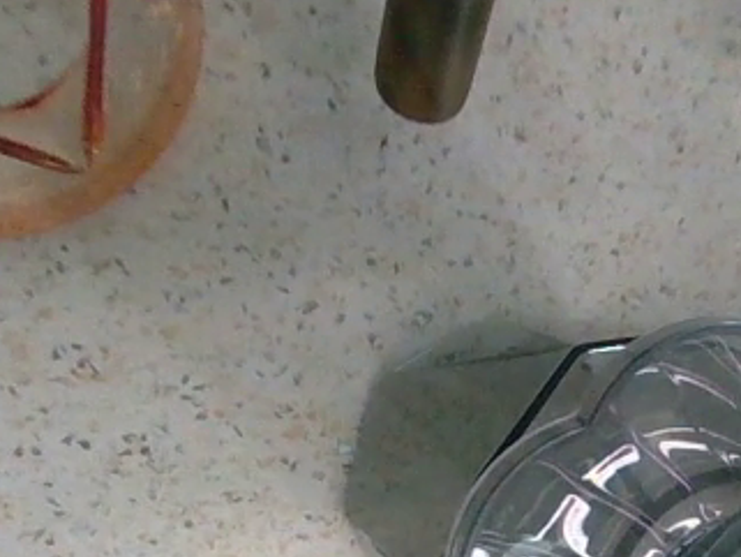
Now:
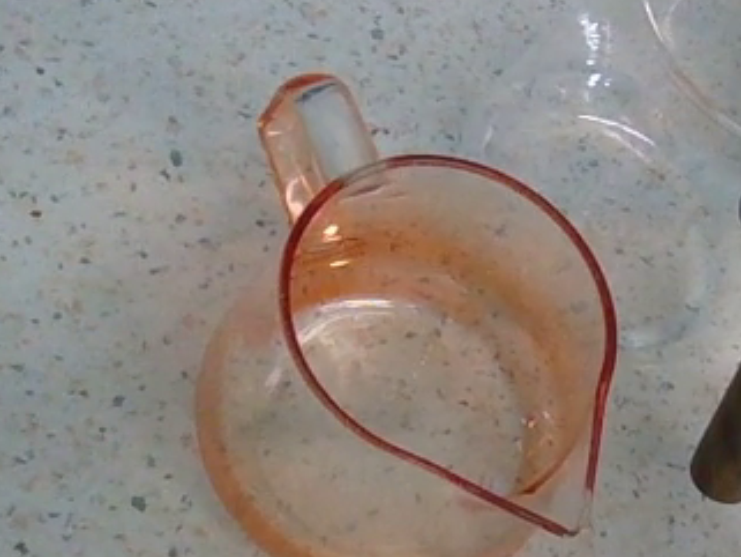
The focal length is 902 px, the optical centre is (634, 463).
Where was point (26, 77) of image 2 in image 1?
out of view
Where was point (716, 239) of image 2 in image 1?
out of view
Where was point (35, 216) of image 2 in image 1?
out of view
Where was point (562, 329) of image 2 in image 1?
out of view
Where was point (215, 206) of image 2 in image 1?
out of view
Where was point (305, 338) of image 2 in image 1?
out of view
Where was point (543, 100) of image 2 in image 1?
out of view
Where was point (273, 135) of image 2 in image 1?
out of view
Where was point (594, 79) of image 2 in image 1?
out of view
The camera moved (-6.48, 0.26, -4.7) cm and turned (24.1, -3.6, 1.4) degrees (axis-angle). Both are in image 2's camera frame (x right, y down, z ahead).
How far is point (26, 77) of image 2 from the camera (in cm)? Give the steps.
In image 1: out of view, so can't triangulate
Depth ≈ 25.3 cm
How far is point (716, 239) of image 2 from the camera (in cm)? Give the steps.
In image 1: out of view, so can't triangulate
Depth ≈ 34.9 cm
